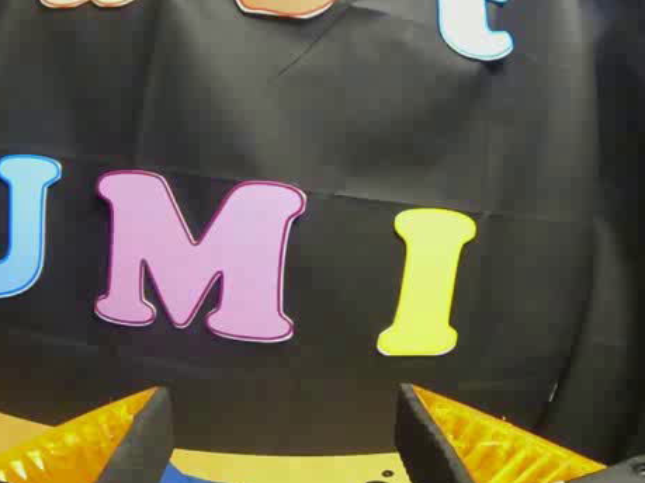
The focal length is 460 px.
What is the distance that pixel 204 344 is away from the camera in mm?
766

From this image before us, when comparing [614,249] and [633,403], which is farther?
[614,249]

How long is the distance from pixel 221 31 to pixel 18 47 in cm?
41.0

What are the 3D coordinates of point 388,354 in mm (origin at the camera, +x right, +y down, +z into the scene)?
(125, 241, 816)

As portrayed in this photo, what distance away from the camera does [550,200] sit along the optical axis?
86.2cm

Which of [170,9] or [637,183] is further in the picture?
[637,183]

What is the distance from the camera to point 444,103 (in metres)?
0.804

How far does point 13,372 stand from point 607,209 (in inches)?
51.69

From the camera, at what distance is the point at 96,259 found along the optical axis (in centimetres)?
72.5

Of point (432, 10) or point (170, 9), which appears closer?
point (170, 9)

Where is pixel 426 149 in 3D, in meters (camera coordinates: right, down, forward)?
(0.195, -0.190, 0.805)

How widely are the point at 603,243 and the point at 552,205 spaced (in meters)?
0.164

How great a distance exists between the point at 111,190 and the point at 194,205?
0.489ft

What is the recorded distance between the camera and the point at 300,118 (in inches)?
29.53

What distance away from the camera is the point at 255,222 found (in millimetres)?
739

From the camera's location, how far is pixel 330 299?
30.83 inches

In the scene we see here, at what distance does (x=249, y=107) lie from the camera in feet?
2.384

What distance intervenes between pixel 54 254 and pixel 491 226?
0.822m

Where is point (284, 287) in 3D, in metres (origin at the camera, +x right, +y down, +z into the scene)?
(-0.064, 0.089, 0.766)

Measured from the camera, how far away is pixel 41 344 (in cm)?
72.3

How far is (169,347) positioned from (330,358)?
0.293m
